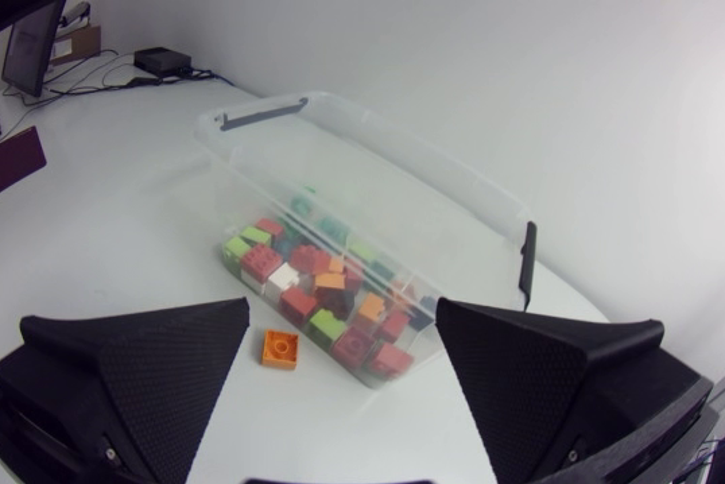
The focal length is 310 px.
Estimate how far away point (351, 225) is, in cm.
17.2
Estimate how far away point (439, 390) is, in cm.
29.1
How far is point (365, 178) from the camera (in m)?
0.356
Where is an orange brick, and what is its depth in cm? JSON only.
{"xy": [282, 341], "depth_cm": 27.0}
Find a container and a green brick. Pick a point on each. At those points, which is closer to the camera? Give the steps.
Container: at (345, 197), depth ~ 38.2 cm
Green brick: at (326, 328), depth ~ 26.5 cm
Comparison: 26.5 < 38.2
Closer to the camera: green brick
